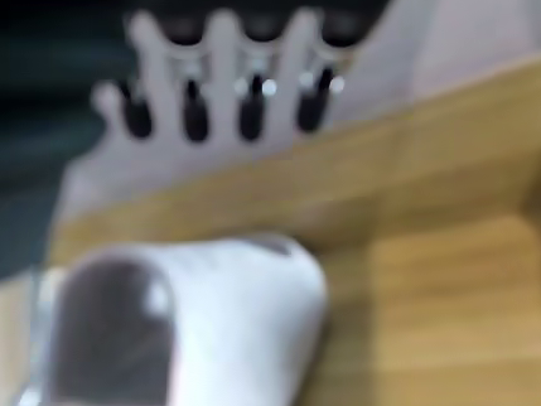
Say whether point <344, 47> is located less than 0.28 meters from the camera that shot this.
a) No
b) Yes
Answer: b)
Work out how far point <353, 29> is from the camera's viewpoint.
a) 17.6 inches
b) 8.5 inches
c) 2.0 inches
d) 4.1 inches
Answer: d)
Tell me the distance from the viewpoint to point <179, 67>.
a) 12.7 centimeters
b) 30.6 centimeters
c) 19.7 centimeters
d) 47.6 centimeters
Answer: a)
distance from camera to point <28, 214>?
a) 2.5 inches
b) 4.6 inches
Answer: a)
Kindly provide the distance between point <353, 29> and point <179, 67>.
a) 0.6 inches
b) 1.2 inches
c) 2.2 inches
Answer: c)
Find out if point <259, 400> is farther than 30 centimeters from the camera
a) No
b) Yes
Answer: a)
